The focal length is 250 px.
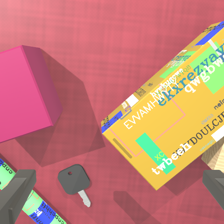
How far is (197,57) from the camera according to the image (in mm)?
189

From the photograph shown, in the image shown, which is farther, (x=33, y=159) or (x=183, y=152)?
(x=33, y=159)

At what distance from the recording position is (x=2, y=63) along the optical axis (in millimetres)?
162

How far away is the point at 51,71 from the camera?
0.221 meters

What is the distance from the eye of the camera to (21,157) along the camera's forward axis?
237mm

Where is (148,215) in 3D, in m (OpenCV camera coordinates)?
(0.037, 0.107, 0.259)

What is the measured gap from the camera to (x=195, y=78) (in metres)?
0.192

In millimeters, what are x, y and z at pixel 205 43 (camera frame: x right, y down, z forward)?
(69, -51, 188)

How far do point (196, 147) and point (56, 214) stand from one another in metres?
0.148

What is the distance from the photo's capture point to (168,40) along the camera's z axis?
222 millimetres

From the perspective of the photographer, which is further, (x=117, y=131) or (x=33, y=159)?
(x=33, y=159)

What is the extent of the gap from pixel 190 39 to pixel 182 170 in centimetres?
12.7

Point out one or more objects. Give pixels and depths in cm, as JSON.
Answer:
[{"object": "marker", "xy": [2, 178], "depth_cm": 22.1}, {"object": "key", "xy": [75, 181], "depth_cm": 24.2}, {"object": "box", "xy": [186, 104], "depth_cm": 19.6}, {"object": "block", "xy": [6, 96], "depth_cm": 16.6}]

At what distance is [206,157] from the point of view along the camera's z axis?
0.783 ft

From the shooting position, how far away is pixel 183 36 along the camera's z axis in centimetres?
22.2

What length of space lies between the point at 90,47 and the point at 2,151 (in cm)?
12.8

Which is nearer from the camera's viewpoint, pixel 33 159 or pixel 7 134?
pixel 7 134

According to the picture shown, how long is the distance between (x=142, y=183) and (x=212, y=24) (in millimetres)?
160
